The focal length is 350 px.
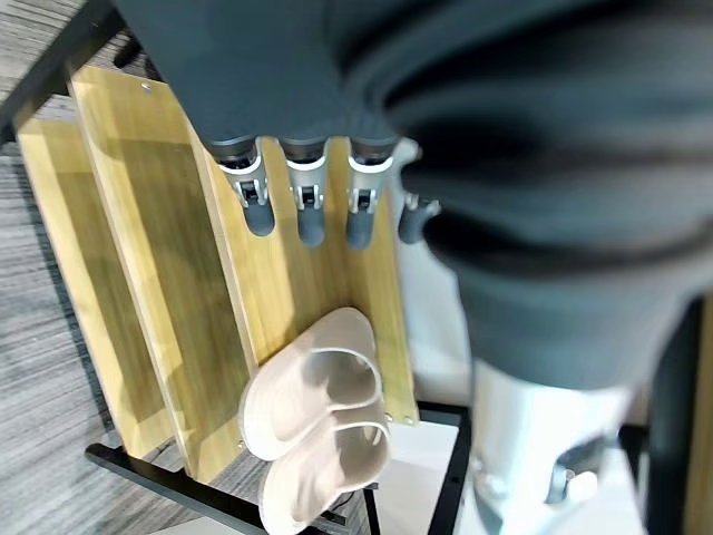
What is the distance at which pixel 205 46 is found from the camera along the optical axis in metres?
0.061

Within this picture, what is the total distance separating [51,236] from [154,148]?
19.8 centimetres

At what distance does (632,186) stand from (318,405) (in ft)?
1.177

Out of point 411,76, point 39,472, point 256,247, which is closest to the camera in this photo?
point 411,76

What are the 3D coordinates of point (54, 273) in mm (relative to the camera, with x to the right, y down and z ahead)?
(-477, -24, 523)

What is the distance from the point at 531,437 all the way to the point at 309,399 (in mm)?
308

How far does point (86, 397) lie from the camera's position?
55.3 cm

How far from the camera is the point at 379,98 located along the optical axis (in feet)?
0.215

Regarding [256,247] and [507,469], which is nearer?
[507,469]

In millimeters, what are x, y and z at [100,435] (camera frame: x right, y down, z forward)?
(-438, 240, 567)

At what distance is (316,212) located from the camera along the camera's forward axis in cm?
16.7

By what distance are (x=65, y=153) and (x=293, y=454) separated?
0.493 metres

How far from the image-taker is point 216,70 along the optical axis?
68 millimetres

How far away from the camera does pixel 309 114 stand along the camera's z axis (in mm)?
81

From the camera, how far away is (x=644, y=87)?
0.040m

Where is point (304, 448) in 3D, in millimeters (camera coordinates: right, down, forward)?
(-62, 158, 345)

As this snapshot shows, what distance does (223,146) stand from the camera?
0.099 meters

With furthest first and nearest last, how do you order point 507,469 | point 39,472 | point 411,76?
point 39,472, point 507,469, point 411,76

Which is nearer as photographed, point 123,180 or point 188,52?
point 188,52

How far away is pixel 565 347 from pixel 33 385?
2.261 ft

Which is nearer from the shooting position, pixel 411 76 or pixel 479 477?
pixel 411 76

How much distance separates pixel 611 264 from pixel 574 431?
37 millimetres

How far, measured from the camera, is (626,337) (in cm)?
5.9
